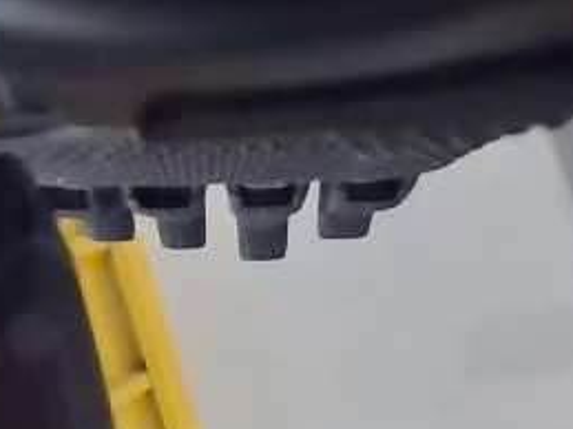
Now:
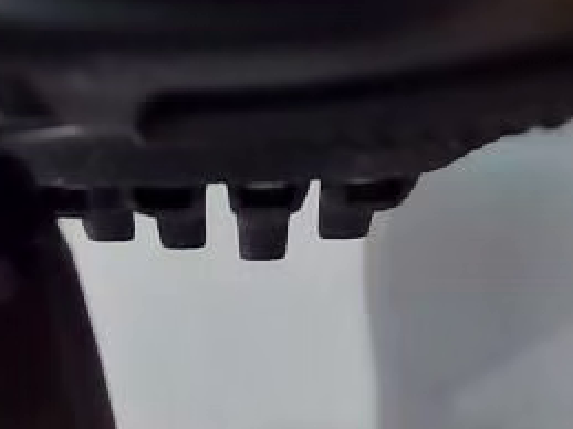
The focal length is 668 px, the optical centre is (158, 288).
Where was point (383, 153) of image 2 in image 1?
on the gripper
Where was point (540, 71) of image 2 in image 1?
on the gripper
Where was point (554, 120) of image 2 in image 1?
on the gripper
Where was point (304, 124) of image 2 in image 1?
on the gripper
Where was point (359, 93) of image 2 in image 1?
on the gripper
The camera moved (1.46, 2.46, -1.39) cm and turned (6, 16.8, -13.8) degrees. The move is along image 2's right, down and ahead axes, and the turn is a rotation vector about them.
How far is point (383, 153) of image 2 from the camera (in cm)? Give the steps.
In image 1: it moves with the camera, so can't triangulate
Depth by eye ≈ 6.8 cm
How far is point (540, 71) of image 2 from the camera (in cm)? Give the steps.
In image 1: it moves with the camera, so can't triangulate
Depth by eye ≈ 5.9 cm
